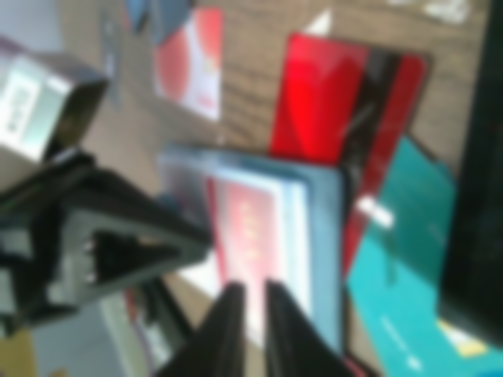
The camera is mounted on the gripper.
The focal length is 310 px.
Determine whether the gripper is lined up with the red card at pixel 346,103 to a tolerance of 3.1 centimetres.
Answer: No.
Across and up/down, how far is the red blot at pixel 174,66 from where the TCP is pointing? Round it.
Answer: 5 centimetres to the left, 6 centimetres up.
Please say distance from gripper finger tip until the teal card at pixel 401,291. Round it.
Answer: About 5 centimetres.
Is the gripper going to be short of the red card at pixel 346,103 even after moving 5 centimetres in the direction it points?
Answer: No.
